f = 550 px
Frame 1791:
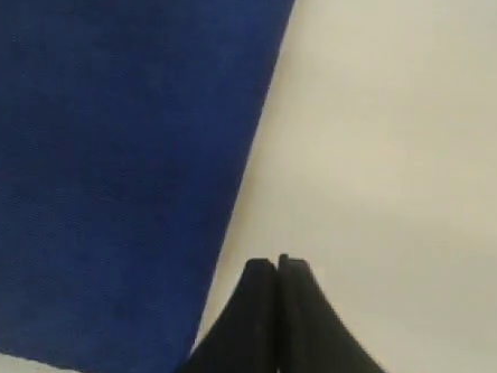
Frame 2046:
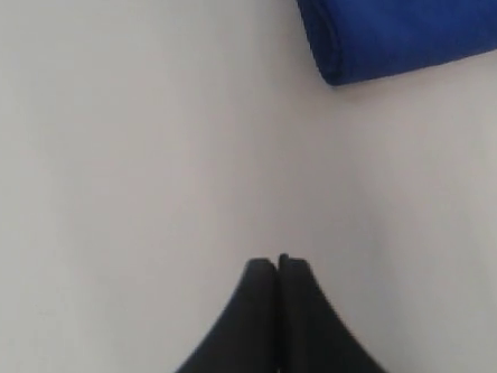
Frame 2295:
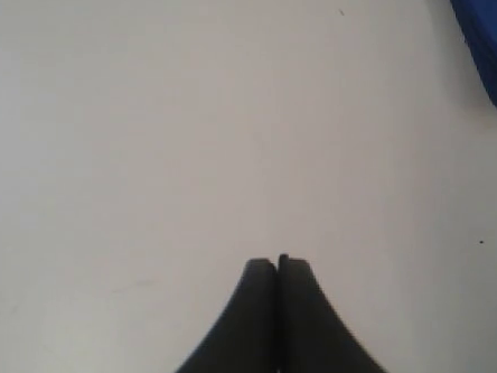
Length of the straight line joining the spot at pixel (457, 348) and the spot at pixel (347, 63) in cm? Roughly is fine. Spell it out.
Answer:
Twenty centimetres
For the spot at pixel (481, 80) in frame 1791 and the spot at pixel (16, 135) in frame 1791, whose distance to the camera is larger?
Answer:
The spot at pixel (481, 80) in frame 1791
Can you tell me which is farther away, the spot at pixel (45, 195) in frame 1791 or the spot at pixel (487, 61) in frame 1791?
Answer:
The spot at pixel (487, 61) in frame 1791
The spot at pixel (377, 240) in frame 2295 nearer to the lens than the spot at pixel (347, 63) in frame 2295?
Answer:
Yep
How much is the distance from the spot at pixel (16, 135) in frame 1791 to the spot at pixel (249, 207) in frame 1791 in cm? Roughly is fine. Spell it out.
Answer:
Eleven centimetres
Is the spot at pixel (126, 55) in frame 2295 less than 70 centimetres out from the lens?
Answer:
Yep
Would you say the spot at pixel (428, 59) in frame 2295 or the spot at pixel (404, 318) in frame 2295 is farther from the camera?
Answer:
The spot at pixel (428, 59) in frame 2295
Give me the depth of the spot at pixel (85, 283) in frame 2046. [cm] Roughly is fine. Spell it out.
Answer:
Twenty-three centimetres
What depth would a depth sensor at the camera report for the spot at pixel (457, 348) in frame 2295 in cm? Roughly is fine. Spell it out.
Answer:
Thirty centimetres
